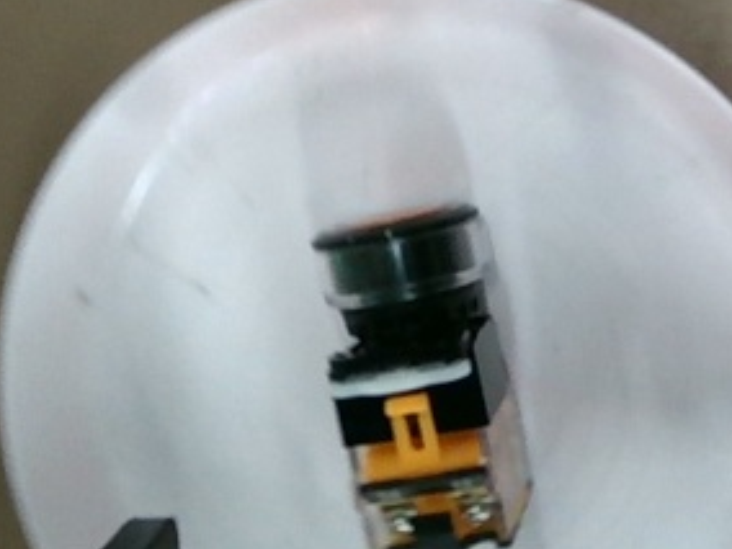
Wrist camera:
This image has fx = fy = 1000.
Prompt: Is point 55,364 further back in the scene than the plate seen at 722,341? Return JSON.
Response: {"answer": true}

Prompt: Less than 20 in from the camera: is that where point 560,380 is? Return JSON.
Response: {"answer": true}

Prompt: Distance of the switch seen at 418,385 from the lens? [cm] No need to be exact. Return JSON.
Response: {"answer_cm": 19}

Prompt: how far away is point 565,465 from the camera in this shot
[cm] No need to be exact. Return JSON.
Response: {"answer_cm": 22}

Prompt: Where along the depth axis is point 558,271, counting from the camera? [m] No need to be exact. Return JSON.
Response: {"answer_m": 0.21}

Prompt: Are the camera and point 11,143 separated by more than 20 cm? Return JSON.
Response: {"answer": true}

